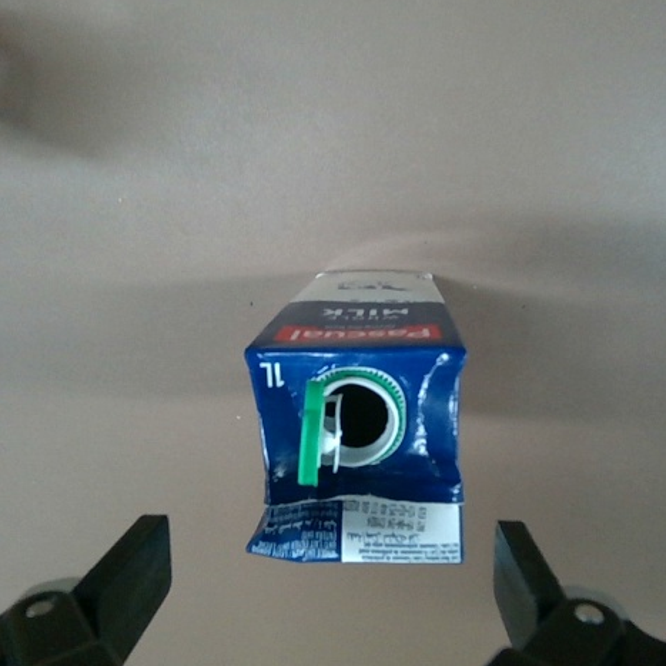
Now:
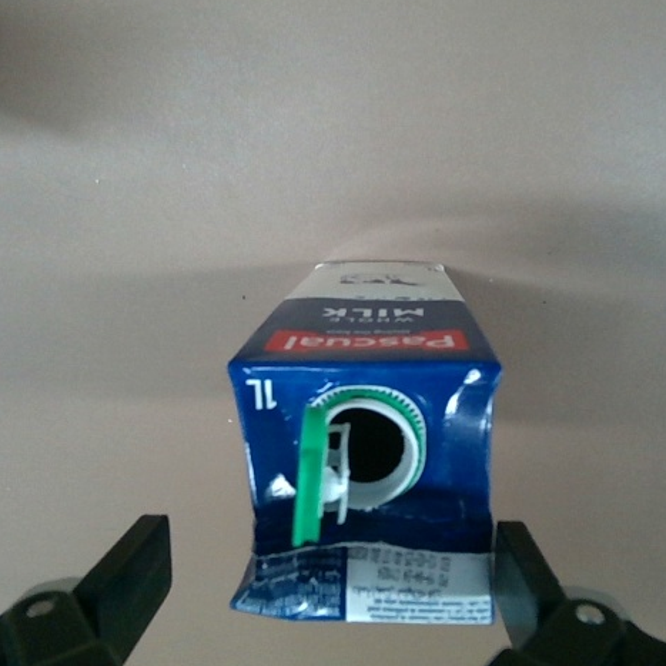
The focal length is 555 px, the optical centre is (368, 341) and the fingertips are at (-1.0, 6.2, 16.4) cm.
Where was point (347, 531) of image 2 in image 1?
[342, 487]
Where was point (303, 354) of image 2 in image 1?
[305, 343]
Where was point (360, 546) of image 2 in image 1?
[352, 500]
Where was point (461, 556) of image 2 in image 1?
[435, 506]
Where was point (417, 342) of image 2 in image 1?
[399, 334]
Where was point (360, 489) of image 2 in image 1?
[351, 452]
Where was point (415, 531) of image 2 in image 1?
[397, 485]
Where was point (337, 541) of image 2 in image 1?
[333, 495]
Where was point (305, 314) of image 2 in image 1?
[308, 313]
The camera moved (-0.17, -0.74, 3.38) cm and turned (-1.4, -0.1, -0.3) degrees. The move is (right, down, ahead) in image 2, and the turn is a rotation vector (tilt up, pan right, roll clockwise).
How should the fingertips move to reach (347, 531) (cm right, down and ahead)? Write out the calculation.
Match in image 1: (342, 487)
Lens distortion: small
Corrected for the turn = (342, 487) rotated by (1.4, 0.1, 0.3) degrees = (342, 472)
Parallax in y = 472 − 531 = -59 px
Pixels from centre = 472 − 341 = 131 px
Depth = (focal length × move down − pixels from centre × move ahead) ÷ parallax = (555 × (-0.74) − 131 × 3.38) ÷ (-59) = (-410.7 − 442.78) ÷ (-59) = -853.48 ÷ (-59) = 14.5 cm
Right of the camera = (x − centre x) × depth ÷ focal length = (347 − 368) × 14.5 ÷ 555 = -0.5 cm
Down from the camera = (y − centre y) × depth ÷ focal length = (531 − 341) × 14.5 ÷ 555 = 5.0 cm
Offset = (right, down, depth) − fingertips = (-0.5, 5.0, 14.5) − (-1.0, 6.2, 16.4) = (0.5, -1.2, -1.9) cm
Is that point where the fingertips would close? maybe
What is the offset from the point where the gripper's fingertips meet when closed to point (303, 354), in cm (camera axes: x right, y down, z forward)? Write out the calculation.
Match in image 1: (305, 343)
Lens distortion: small
Corrected for the turn = (305, 343) rotated by (1.4, 0.1, 0.3) degrees = (306, 329)
Parallax in y = 329 − 354 = -25 px
Pixels from centre = 329 − 341 = -12 px
Depth = (focal length × move down − pixels from centre × move ahead) ÷ parallax = (555 × (-0.74) − (-12) × 3.38) ÷ (-25) = (-410.7 − (-40.56)) ÷ (-25) = -370.14 ÷ (-25) = 14.8 cm
Right of the camera = (x − centre x) × depth ÷ focal length = (303 − 368) × 14.8 ÷ 555 = -1.7 cm
Down from the camera = (y − centre y) × depth ÷ focal length = (354 − 341) × 14.8 ÷ 555 = 0.3 cm
Offset = (right, down, depth) − fingertips = (-1.7, 0.3, 14.8) − (-1.0, 6.2, 16.4) = (-0.7, -5.9, -1.6) cm
Is that point where the fingertips would close? no
